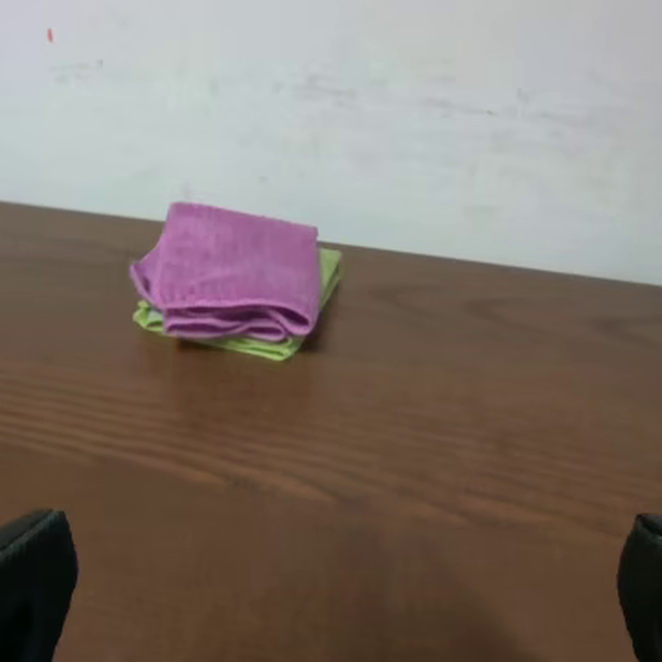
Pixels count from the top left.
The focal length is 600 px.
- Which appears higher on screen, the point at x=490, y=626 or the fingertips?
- the fingertips
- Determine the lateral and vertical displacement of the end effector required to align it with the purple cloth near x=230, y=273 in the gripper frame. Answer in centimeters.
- left by 8.0 centimeters and down by 7.7 centimeters
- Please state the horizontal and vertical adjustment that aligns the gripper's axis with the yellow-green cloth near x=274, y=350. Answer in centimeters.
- left by 5.0 centimeters and down by 13.2 centimeters
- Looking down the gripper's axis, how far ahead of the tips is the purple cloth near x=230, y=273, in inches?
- 12.9 inches
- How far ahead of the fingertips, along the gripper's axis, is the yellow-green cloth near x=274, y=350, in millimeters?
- 317 millimeters
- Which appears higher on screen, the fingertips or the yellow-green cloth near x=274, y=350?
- the yellow-green cloth near x=274, y=350
